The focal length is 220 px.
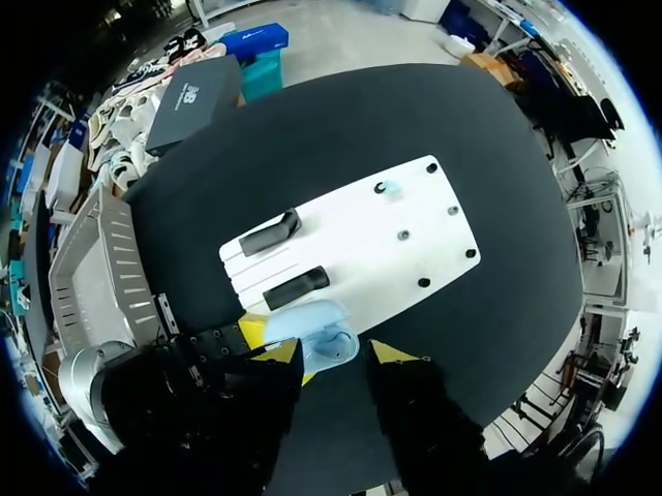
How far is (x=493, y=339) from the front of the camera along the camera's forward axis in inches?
10.30

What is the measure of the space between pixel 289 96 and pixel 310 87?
0.036 m

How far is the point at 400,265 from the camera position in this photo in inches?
9.52

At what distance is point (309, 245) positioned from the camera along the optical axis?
0.775ft

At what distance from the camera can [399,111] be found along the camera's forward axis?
25.5 centimetres

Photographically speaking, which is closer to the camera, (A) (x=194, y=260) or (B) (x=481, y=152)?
(A) (x=194, y=260)

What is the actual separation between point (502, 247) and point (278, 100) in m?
0.395

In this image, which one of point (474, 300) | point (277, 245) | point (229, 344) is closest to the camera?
point (229, 344)

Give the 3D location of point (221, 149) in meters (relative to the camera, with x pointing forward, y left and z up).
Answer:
(0.239, 0.154, 0.149)

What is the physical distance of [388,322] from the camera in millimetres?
248

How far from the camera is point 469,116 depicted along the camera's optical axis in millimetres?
264

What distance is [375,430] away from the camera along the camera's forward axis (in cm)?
24.7

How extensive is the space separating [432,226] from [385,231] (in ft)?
0.206

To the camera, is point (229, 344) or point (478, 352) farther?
point (478, 352)

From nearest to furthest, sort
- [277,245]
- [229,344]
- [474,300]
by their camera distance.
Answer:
[229,344] → [277,245] → [474,300]

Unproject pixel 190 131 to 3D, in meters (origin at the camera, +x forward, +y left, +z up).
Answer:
(0.360, 0.337, 0.298)

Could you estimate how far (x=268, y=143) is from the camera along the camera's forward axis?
9.56 inches

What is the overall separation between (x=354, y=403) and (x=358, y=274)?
176mm

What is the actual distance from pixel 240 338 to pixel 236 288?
128 millimetres

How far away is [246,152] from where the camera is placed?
24.1 cm

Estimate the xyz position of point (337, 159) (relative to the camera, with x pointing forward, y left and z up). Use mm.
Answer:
(248, -3, 122)

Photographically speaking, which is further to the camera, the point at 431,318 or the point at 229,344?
the point at 431,318

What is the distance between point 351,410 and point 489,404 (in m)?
0.277
